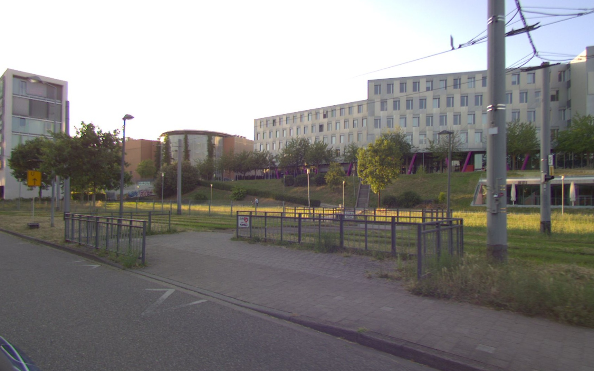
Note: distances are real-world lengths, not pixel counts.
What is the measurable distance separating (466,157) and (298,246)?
235ft

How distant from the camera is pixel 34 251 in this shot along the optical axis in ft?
35.4

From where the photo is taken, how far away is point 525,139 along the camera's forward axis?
58.1m

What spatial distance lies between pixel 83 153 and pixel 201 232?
6.73 meters

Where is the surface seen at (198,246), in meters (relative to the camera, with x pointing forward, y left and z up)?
(10.42, 2.98, -1.81)

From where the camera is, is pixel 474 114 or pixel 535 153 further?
pixel 474 114

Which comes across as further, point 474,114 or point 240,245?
point 474,114

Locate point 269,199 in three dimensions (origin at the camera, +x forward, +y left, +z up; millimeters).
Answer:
(71493, 5712, -2859)

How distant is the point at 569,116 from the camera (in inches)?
2630

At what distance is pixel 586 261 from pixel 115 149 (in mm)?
15917

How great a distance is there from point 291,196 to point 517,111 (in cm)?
4831

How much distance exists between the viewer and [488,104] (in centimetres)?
632

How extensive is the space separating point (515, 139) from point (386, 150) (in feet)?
100

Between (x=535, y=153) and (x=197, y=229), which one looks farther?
(x=535, y=153)

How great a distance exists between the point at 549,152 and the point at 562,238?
71.0 m

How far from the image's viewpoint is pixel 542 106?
68.2 meters

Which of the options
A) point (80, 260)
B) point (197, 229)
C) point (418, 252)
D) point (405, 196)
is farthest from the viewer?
point (405, 196)

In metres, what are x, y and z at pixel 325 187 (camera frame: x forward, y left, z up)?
(71.06, -5.91, -0.43)

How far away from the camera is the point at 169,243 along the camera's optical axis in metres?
11.2

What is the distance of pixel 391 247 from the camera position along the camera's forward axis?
9069mm

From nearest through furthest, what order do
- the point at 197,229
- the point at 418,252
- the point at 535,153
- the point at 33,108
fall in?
the point at 418,252 → the point at 197,229 → the point at 535,153 → the point at 33,108

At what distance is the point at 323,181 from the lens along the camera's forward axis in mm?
71489

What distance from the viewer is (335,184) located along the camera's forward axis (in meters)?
64.3
